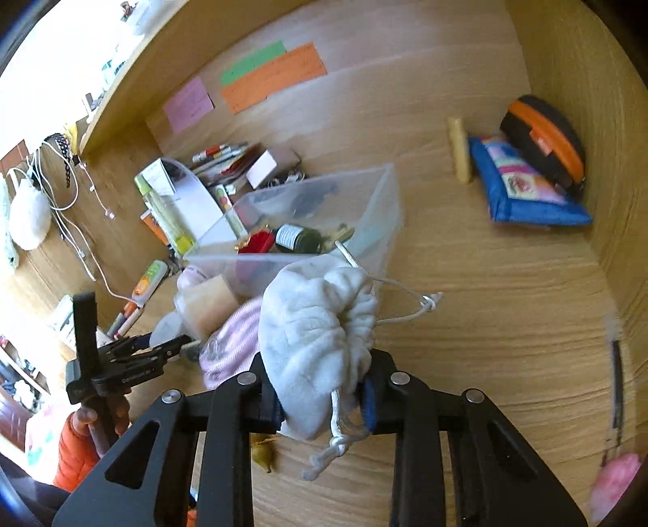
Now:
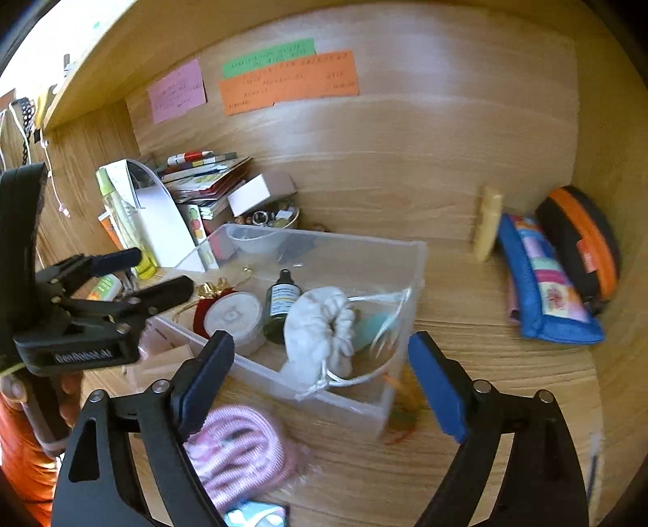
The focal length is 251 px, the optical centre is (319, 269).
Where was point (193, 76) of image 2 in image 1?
[198, 90]
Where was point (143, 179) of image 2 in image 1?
[175, 174]
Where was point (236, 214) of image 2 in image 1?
[254, 186]
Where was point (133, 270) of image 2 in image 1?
[175, 254]
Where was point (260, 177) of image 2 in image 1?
[267, 153]
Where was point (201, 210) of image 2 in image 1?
[226, 188]
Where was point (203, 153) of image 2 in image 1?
[220, 147]
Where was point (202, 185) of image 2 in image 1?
[223, 168]
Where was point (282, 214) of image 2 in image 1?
[291, 178]
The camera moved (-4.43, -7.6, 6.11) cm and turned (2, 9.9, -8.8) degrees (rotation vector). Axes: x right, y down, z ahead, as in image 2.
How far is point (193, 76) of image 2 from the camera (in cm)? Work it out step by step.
Match in image 1: (198, 90)
Lens distortion: too large to triangulate
Estimated depth ≈ 27.5 cm
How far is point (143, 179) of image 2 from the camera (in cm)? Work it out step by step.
Match in image 1: (175, 174)
Lens distortion: too large to triangulate
Estimated depth ≈ 27.2 cm
